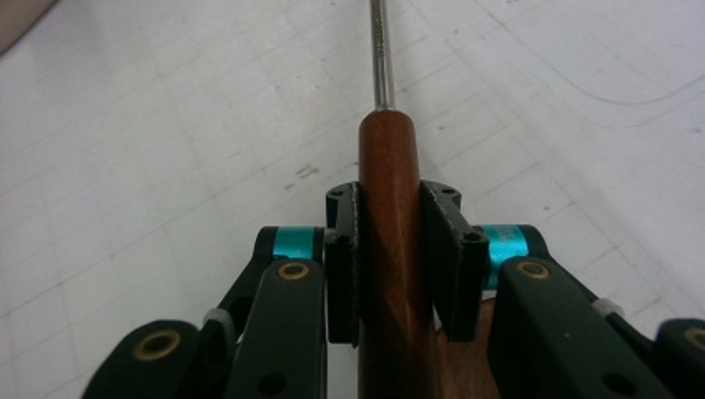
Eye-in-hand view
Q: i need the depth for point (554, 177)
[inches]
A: 5.2 in.
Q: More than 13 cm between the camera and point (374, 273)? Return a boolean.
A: False
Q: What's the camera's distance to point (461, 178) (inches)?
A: 5.4 in.
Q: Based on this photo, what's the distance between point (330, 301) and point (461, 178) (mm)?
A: 80 mm.
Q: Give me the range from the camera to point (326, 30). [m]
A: 0.176 m.
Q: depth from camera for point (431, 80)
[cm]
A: 15.5 cm.
